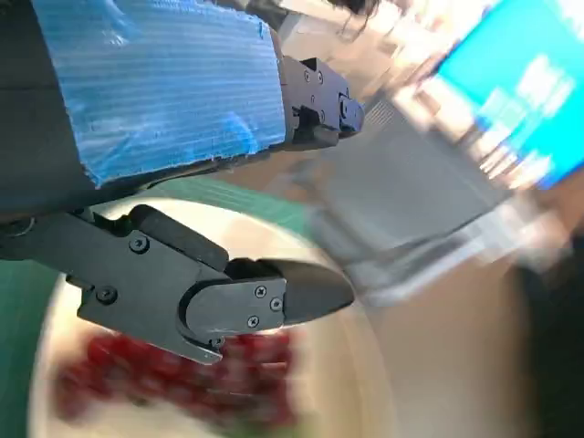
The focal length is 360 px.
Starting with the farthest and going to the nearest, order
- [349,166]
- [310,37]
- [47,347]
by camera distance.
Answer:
[310,37], [349,166], [47,347]

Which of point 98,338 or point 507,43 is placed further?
point 507,43

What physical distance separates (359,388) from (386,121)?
864 mm

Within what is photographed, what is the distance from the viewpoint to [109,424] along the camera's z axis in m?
0.20

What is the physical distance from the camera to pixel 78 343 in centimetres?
20.0

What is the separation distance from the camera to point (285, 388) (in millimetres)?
260

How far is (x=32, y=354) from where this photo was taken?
21.2cm

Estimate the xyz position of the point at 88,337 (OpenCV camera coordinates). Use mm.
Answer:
(-118, 68, 207)

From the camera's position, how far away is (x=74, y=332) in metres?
0.20

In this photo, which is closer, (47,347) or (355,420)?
(47,347)

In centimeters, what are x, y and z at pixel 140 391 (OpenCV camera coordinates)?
(-9.4, 10.7, 22.2)

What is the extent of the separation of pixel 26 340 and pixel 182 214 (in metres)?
0.13

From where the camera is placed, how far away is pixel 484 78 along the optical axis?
1.19 m

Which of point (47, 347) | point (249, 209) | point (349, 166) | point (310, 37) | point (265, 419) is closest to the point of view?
point (47, 347)

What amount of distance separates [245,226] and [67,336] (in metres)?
0.18

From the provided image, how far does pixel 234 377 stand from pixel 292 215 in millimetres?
286

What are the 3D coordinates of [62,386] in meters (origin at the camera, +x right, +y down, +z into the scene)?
(-0.118, 0.086, 0.184)

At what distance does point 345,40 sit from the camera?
186.9 cm

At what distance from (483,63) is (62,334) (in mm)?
1375

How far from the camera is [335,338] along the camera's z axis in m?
0.33

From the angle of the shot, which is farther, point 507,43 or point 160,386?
point 507,43

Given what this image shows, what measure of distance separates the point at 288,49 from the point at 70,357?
1.78m

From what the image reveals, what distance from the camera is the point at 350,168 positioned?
1115 millimetres
